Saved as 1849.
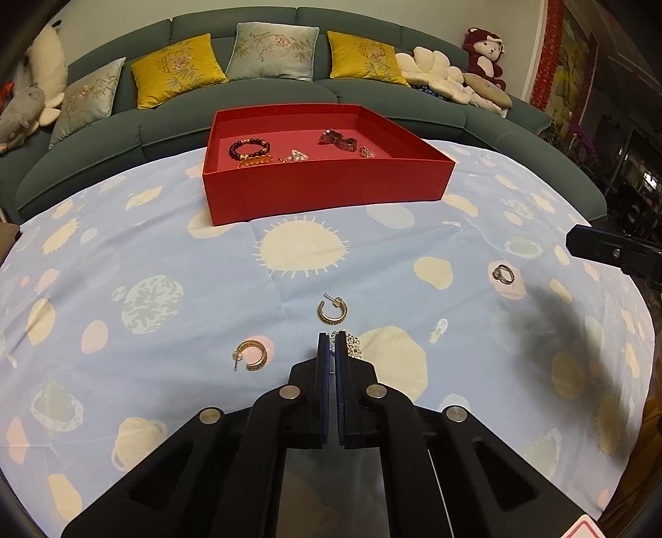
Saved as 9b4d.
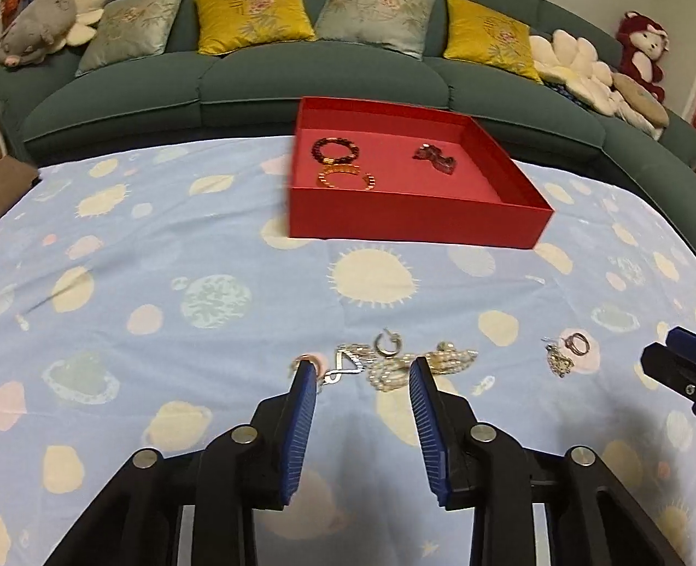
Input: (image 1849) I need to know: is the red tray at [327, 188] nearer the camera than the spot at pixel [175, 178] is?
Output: Yes.
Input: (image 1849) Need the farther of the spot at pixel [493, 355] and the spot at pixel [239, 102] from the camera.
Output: It's the spot at pixel [239, 102].
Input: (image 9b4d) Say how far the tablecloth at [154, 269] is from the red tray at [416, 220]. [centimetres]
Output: Around 21.8 centimetres.
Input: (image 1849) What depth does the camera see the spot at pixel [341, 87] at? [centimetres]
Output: The camera is 83.0 centimetres from the spot at pixel [341, 87].
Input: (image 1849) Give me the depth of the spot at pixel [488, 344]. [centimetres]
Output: It's about 14.7 centimetres away.
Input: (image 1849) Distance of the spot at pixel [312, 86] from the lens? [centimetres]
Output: Somewhere near 79.5 centimetres.
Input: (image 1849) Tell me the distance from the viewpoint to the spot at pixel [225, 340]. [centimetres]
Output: 13.4 centimetres or so.
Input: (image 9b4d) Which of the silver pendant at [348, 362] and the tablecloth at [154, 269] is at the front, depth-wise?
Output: Looks like the silver pendant.
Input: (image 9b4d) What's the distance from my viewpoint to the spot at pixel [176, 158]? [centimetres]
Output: Depth: 36.1 centimetres.
